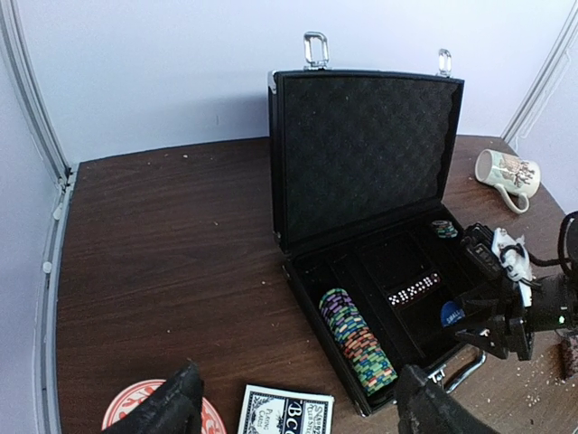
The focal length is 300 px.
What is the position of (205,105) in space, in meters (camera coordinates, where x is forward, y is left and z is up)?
(0.471, 0.153, 0.203)

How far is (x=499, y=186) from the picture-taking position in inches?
21.96

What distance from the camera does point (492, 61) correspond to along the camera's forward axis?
55.7 cm

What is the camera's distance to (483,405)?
0.983 ft

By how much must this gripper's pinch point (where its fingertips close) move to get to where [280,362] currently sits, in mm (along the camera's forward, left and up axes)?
(220, 18, -97)

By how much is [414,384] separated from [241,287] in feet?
0.99

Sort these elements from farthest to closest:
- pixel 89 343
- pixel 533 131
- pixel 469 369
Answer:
pixel 533 131 > pixel 469 369 > pixel 89 343

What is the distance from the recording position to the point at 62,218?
0.39 metres

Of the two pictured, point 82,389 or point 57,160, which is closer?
point 82,389

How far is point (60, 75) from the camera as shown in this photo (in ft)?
1.08

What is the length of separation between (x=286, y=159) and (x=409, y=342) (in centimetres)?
25.5

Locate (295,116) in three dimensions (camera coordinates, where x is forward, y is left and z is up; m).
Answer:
(0.287, 0.000, 0.108)

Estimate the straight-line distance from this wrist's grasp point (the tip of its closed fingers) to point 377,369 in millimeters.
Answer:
223

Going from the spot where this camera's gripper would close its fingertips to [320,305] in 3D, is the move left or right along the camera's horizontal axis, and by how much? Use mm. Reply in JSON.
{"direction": "right", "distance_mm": 26}

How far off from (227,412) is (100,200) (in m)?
0.36

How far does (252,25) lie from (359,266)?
386 mm

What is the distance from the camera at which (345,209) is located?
386mm

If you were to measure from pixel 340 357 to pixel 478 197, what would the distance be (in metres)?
0.47

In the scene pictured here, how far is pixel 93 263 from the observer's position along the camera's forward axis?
341mm

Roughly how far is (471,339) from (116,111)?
59.9 cm

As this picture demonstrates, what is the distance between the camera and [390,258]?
1.350 feet

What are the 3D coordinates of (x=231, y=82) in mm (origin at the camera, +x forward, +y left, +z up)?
(456, 106, 235)

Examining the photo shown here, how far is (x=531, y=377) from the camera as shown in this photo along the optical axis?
327mm

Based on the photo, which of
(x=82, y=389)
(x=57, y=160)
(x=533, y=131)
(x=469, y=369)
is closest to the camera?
(x=82, y=389)

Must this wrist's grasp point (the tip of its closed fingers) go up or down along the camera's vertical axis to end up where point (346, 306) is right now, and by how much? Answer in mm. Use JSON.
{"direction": "down", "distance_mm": 35}

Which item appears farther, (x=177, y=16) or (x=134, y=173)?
(x=134, y=173)

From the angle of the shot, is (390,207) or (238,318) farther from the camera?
(390,207)
